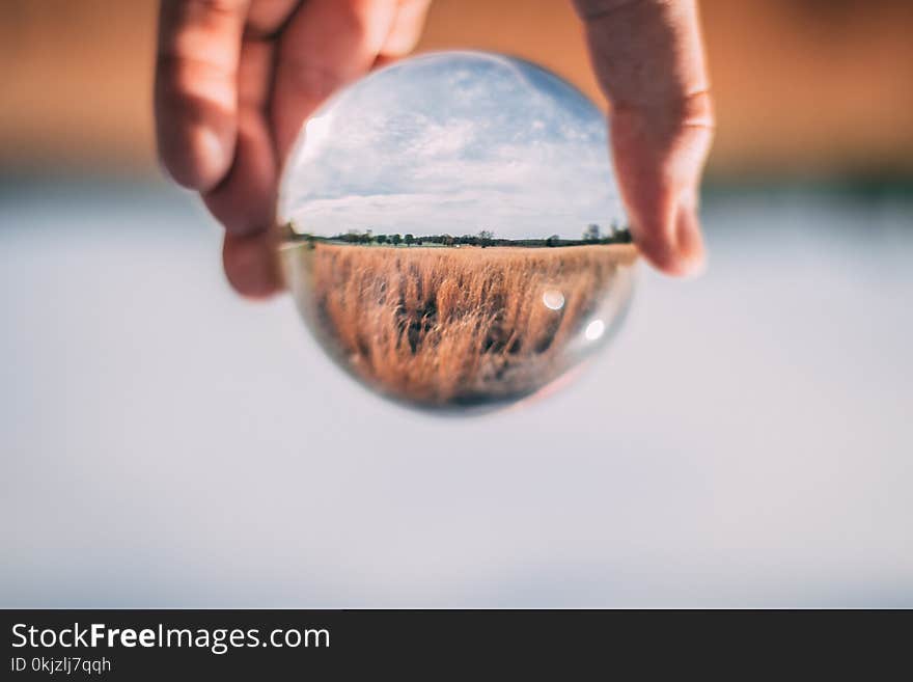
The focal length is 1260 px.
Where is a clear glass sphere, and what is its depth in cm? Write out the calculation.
Pixel: (458, 229)
Edge pixels: (374, 74), (538, 388)
Apparent span = √((538 - 374)² + (388 - 74)²) = 354 px
Actual span ≈ 7.9 cm
Distance from the camera = focal length · actual span / apparent span = 1260 · 7.9 / 354 = 28.1 cm
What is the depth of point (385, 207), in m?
0.275
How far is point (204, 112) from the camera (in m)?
0.339
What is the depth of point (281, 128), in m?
0.392
